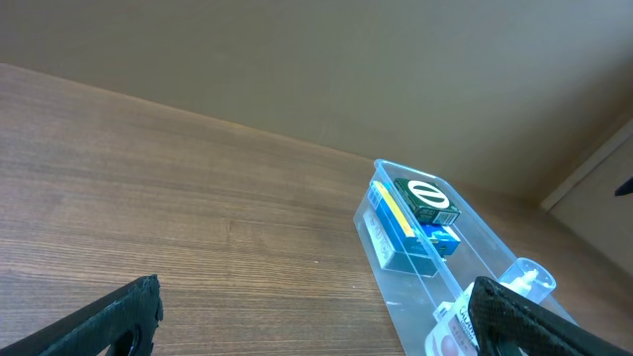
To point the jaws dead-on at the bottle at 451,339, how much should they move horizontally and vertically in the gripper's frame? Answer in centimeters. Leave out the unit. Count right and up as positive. [11.1, -16.3]
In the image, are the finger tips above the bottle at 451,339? yes
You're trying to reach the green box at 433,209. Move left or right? right
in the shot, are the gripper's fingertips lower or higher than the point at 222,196 lower
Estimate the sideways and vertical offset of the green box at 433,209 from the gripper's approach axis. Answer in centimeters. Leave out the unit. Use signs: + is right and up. [13.8, -12.8]
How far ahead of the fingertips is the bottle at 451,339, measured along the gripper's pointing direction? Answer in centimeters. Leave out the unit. 10.7
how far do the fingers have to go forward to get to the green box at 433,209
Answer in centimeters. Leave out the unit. 25.6
